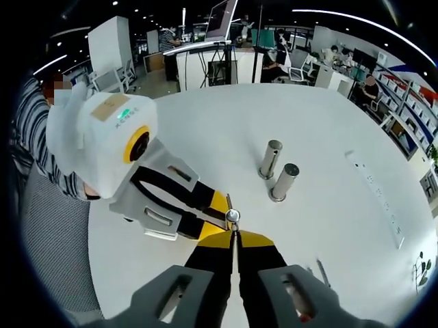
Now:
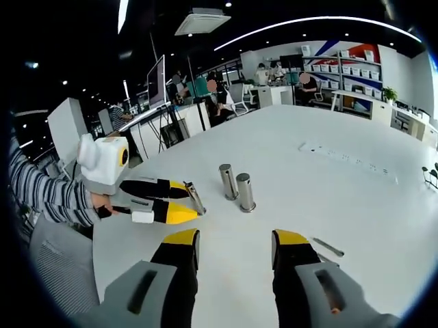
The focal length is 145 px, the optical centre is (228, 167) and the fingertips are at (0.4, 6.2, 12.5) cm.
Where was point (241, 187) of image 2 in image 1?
[284, 177]
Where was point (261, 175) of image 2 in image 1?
[303, 164]
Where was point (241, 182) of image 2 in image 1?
[288, 175]
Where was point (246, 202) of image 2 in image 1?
[279, 191]
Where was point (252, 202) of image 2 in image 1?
[284, 193]
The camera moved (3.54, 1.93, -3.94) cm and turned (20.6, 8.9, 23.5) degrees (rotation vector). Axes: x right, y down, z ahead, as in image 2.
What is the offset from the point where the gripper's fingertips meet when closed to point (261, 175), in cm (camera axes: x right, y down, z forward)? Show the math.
Match in image 1: (303, 164)
Lens distortion: too large to triangulate
Estimated depth ~ 29.8 cm
Right of the camera ~ 7.0 cm
Down from the camera ~ 1.7 cm
Offset = (right, down, depth) - fingertips = (7.0, 1.7, 29.8) - (0.4, 6.2, 12.5) = (6.6, -4.5, 17.3) cm
Between the fingers? no
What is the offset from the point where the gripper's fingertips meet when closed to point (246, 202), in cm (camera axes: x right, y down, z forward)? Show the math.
Match in image 1: (279, 191)
Lens distortion: too large to triangulate
Estimated depth ~ 21.5 cm
Right of the camera ~ 2.8 cm
Down from the camera ~ 5.4 cm
Offset = (right, down, depth) - fingertips = (2.8, 5.4, 21.5) - (0.4, 6.2, 12.5) = (2.4, -0.8, 9.0) cm
Between the fingers? no
